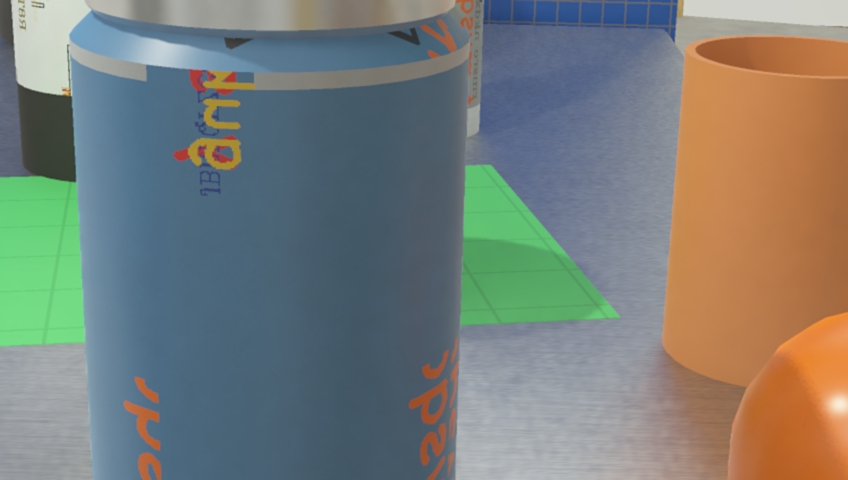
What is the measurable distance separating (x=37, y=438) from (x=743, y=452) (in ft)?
0.666

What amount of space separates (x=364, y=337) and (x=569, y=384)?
18.6 cm

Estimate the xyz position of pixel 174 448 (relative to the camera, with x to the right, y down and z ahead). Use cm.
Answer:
(-4.9, 4.1, 28.8)

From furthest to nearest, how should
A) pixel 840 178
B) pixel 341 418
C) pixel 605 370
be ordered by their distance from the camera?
pixel 605 370 > pixel 840 178 > pixel 341 418

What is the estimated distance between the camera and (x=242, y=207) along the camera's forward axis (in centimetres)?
26.9

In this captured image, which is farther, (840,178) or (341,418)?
(840,178)

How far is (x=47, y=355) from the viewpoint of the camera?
0.470 metres

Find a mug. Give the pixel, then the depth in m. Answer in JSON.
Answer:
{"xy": [757, 200], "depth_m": 0.441}

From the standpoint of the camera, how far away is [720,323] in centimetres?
45.8

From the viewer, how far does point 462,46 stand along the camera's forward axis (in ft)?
0.946

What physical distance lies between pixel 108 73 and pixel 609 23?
2.837 ft

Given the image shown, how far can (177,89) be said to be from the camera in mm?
264

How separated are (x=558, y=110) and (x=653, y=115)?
53 mm

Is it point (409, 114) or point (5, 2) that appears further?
point (5, 2)

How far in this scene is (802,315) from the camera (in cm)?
44.8

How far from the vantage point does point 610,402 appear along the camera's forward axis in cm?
44.5

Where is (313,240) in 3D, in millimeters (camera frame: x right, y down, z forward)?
(-21, 0, 272)

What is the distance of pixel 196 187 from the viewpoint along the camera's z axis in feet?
0.882
